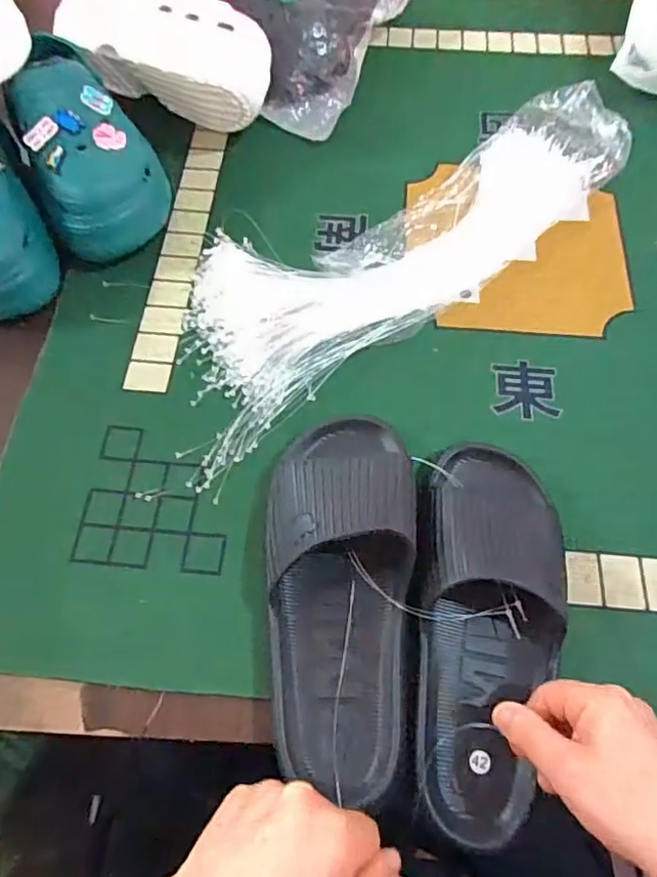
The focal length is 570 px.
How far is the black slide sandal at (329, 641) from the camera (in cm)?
39.6
